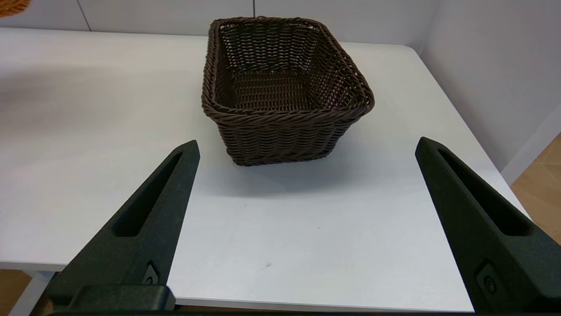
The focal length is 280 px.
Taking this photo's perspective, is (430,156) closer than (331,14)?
Yes

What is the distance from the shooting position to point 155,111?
1.522 ft

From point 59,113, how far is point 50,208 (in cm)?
21.3

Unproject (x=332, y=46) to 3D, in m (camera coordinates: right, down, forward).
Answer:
(0.079, -0.173, 0.431)

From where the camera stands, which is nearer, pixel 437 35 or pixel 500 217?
pixel 500 217

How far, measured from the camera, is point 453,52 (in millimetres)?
559

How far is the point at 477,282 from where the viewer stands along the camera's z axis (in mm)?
82

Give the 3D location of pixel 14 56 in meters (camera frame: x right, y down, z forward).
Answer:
(-0.572, -0.222, 0.605)

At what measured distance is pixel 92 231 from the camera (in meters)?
0.296

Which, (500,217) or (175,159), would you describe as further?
(175,159)

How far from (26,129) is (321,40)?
48.1 centimetres

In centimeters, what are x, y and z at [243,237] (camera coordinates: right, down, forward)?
(-3.9, 8.0, 29.5)

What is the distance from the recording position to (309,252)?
0.283 metres

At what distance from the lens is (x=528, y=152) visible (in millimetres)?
401

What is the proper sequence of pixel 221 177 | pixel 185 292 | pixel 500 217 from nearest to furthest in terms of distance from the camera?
1. pixel 500 217
2. pixel 185 292
3. pixel 221 177

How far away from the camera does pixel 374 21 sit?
2.118ft

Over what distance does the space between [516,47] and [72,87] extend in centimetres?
73.4

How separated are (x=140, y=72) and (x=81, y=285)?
23.25 inches

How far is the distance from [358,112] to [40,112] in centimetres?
49.8

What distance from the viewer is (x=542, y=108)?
36.8 cm

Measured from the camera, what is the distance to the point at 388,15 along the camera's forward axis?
63.5cm

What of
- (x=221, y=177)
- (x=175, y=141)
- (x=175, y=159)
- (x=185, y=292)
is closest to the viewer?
(x=175, y=159)

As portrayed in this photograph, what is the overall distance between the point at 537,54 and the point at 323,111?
12.39 inches
